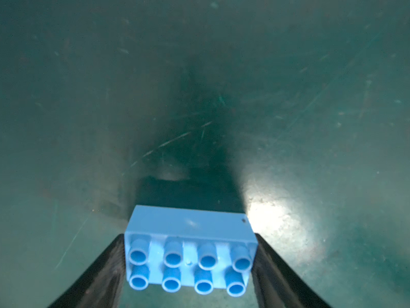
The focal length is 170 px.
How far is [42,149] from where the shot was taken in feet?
0.259

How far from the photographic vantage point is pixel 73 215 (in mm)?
93

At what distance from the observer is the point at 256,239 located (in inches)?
3.24

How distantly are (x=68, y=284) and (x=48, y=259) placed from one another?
2.3 centimetres

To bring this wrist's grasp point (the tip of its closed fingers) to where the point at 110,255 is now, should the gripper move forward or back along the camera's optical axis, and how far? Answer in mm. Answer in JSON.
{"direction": "back", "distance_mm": 22}

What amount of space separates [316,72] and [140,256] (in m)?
0.108

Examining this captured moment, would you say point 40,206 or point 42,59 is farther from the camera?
point 40,206

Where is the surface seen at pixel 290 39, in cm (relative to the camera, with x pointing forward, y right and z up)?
(7.3, 3.4, 4.4)

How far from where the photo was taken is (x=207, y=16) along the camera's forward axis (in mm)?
67

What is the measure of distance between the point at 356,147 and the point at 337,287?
94 mm

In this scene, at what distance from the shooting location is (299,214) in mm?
104

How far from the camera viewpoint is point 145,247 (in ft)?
0.244

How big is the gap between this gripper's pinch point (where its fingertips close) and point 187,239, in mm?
23

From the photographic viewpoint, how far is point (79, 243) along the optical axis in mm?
100

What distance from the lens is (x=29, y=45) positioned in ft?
0.211

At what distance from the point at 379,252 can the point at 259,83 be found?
0.125m

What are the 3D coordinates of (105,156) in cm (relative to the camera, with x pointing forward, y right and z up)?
(8.3, -5.1, -0.1)

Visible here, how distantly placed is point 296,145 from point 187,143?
0.053 metres

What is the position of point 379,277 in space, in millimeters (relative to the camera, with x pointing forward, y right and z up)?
(125, 113, -75)

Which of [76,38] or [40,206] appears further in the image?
[40,206]

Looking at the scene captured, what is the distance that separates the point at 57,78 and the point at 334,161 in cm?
13.7

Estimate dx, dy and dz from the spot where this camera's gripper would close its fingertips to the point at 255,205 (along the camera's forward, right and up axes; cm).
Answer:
(0.4, 3.6, 2.2)

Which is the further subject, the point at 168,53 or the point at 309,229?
the point at 309,229

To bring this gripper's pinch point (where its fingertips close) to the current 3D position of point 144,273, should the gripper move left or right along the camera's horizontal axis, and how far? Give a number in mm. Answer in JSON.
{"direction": "left", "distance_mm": 18}

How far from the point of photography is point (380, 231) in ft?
0.366
